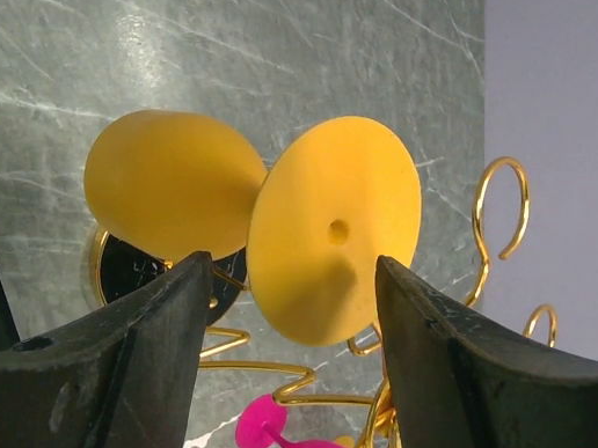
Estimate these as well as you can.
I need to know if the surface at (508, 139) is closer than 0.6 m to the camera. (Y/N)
N
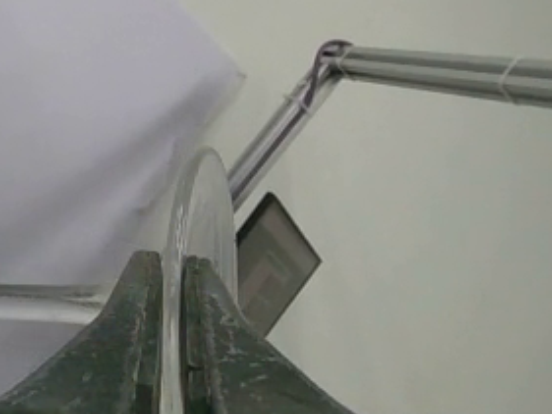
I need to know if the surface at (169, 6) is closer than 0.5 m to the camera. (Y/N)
N
